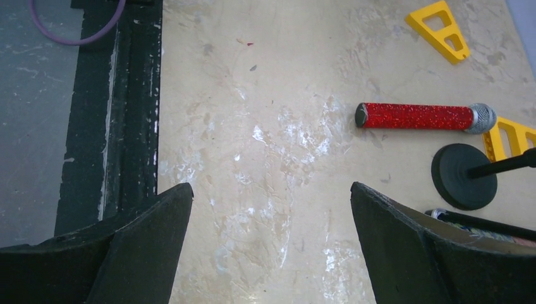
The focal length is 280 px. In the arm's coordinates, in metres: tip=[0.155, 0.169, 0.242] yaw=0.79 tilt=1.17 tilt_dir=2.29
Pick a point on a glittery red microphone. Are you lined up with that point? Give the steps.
Glittery red microphone: at (473, 118)
Going straight down, the gripper lands at: (241, 235)
Offset right in the image ≈ 0.356 m
Offset up in the image ≈ 0.178 m
Image right, in the arm's axes = (cos(yaw), sin(yaw)) = (cos(0.79), sin(0.79)) = (0.704, 0.710)
Image up, in the arm's axes = (-sin(yaw), cos(yaw)) = (-0.710, 0.704)
Move = offset right · image right + offset up · image up = 0.356 · (0.704, 0.710) + 0.178 · (-0.710, 0.704) = (0.124, 0.378) m
Goal = tip + move = (0.155, 0.169) + (0.124, 0.378) = (0.279, 0.547) m
Length of the move = √(0.124² + 0.378²) = 0.398 m
Lined up (within 0.02 m)? 0.398 ≥ 0.02, so no
